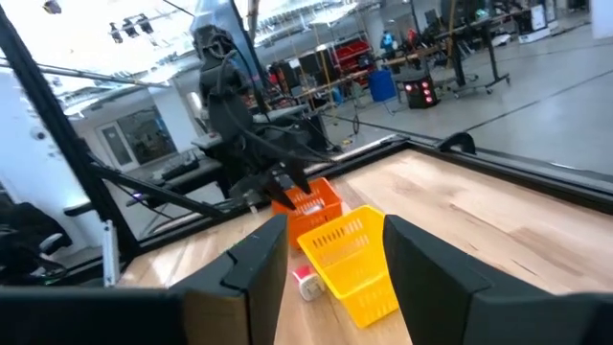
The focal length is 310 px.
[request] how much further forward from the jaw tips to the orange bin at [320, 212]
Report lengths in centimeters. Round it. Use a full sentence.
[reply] To be level with the orange bin at [320, 212], the gripper must still advance 34 cm.
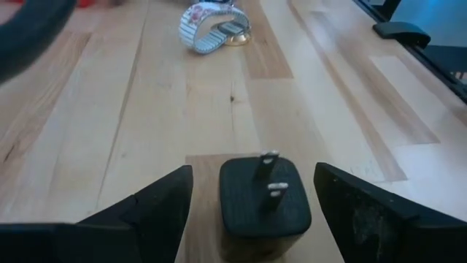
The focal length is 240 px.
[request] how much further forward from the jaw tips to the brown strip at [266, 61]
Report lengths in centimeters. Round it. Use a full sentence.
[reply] To be level with the brown strip at [266, 61], the gripper must still advance 13 cm.
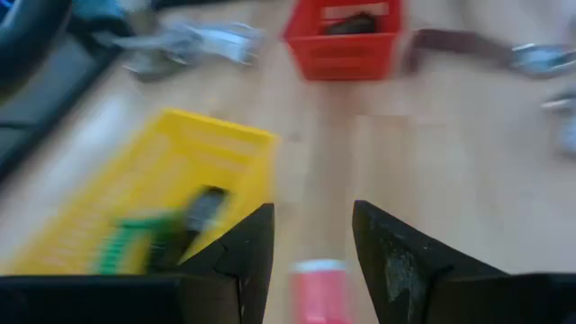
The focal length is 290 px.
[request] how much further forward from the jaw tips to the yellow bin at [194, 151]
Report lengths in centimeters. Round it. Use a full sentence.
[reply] To be level with the yellow bin at [194, 151], the gripper must still advance 14 cm.
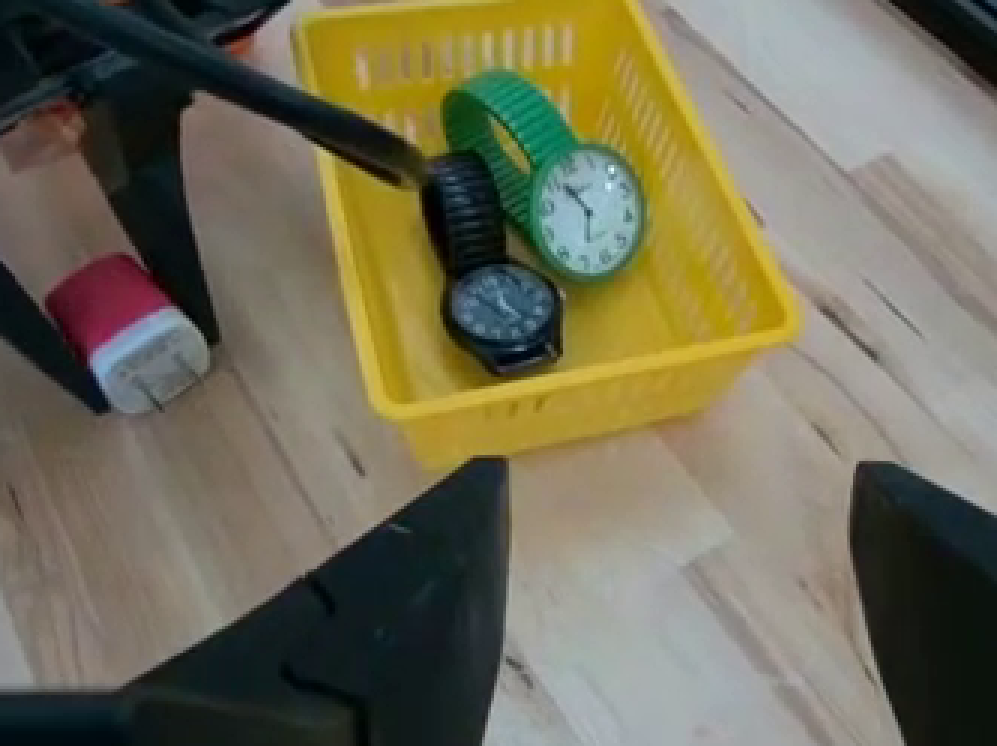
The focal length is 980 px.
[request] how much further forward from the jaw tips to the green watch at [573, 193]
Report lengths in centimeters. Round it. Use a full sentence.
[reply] To be level with the green watch at [573, 193], the gripper must still advance 21 cm.
